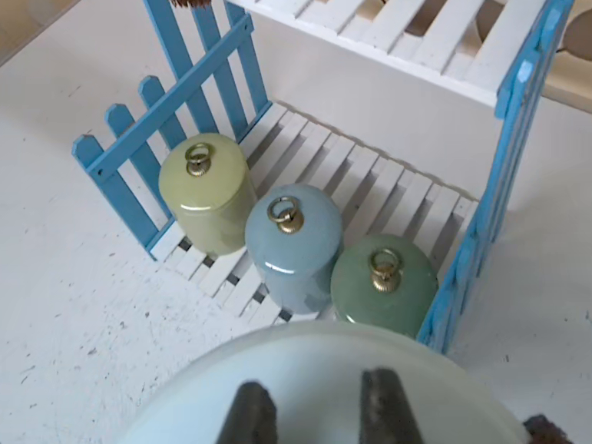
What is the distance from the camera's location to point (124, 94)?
0.678 meters

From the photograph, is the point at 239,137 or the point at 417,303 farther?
the point at 239,137

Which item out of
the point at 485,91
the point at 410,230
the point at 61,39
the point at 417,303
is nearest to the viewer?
the point at 485,91

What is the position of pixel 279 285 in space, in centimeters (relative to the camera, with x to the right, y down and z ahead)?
(-1.2, 4.4, 43.8)

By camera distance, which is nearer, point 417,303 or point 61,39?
point 417,303

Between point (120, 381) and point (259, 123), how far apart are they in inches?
11.28

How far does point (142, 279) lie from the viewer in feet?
1.812

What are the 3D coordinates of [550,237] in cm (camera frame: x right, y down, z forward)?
(25.1, 1.1, 51.3)

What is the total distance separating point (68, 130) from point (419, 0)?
51.8 cm

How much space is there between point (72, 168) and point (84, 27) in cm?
25.4

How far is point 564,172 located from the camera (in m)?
0.543

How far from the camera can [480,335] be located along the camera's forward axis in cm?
48.3

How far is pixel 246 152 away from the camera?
1.933 ft

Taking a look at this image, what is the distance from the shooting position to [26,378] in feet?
1.712

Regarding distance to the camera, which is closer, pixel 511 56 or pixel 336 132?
pixel 511 56

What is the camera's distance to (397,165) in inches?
21.96

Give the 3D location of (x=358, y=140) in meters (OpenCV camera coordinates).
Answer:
(0.075, -0.091, 0.595)

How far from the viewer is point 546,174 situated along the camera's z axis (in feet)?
1.786

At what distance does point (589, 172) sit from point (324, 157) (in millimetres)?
281

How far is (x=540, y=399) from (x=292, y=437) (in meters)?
0.431

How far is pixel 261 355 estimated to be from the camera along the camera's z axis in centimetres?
11.4

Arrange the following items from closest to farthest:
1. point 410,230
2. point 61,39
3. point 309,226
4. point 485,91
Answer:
1. point 485,91
2. point 309,226
3. point 410,230
4. point 61,39
